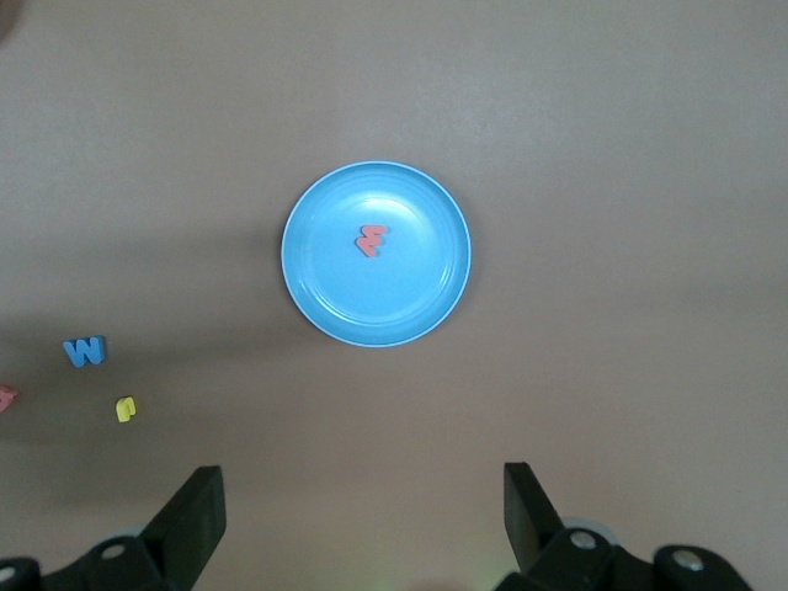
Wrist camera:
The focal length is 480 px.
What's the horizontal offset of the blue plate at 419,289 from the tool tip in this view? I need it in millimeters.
Right by 39 millimeters.
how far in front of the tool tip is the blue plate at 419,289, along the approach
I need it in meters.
Approx. 0.368 meters.
